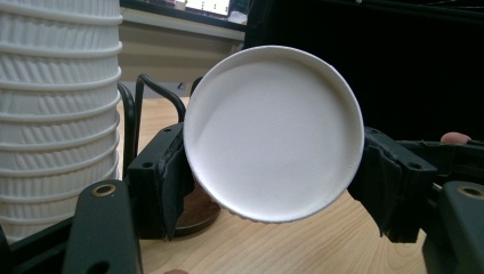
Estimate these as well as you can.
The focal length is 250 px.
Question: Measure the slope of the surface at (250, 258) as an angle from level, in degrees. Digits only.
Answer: 0

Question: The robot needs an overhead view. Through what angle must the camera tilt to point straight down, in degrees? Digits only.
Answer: 65

